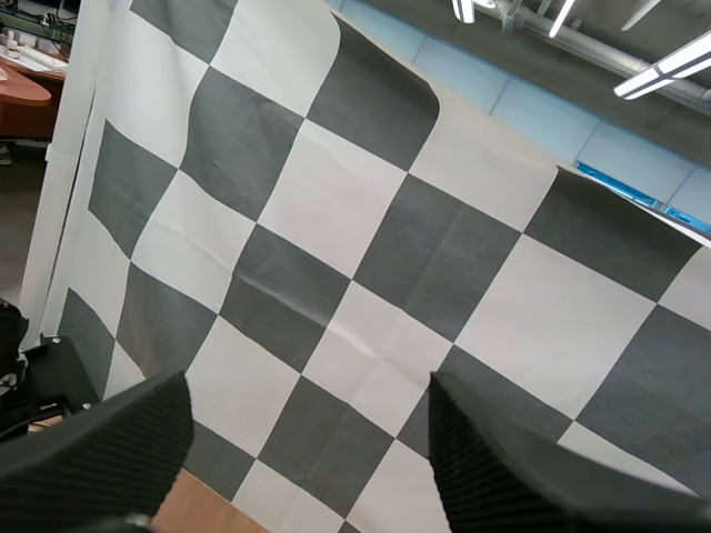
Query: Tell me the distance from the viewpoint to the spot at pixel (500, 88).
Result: 503.6 centimetres
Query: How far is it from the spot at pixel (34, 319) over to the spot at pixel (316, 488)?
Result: 61.3 centimetres
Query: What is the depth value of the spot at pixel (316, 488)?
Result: 62.1 centimetres
